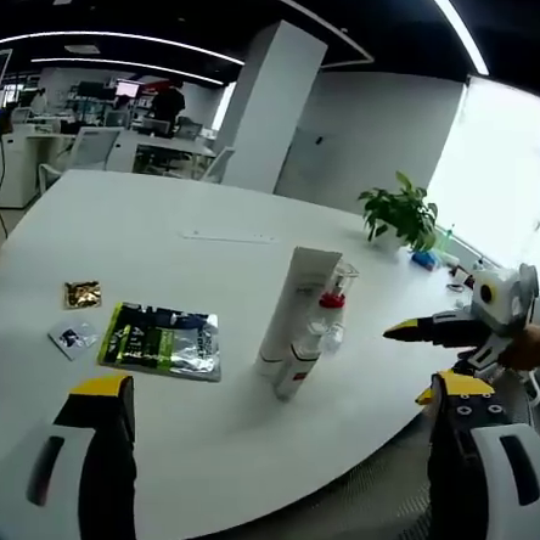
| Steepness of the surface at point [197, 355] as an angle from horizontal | 1 deg |
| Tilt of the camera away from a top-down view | 63 deg |
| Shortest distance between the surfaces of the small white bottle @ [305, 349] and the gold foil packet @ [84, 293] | 27.9 centimetres |
